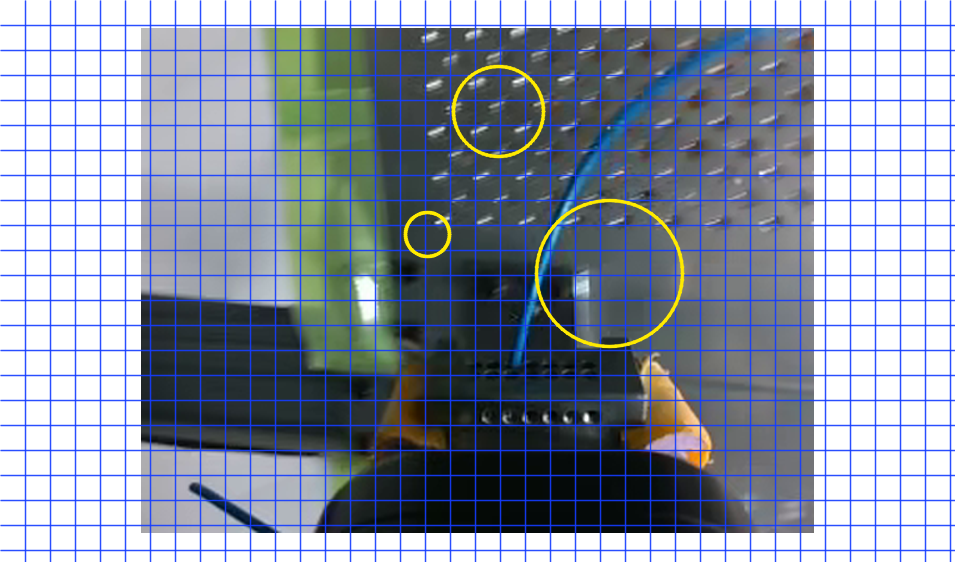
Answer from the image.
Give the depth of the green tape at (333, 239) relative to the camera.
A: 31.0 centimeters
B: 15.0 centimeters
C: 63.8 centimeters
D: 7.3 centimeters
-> A
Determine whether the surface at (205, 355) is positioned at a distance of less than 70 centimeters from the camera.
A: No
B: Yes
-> B
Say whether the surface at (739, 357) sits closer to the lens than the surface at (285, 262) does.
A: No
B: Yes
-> B
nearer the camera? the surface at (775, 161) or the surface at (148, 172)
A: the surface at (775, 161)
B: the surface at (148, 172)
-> A
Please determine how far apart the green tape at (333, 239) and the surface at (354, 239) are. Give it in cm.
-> 1.1 centimeters
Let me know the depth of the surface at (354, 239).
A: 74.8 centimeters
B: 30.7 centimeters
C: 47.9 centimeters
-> B
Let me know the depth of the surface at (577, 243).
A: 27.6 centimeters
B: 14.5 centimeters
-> A
